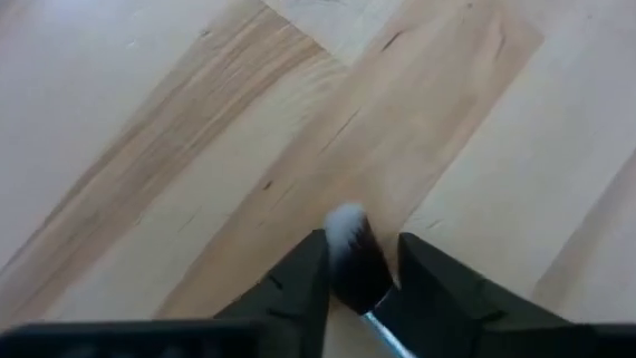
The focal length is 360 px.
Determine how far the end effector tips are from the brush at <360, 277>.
Roughly 0.010 meters.
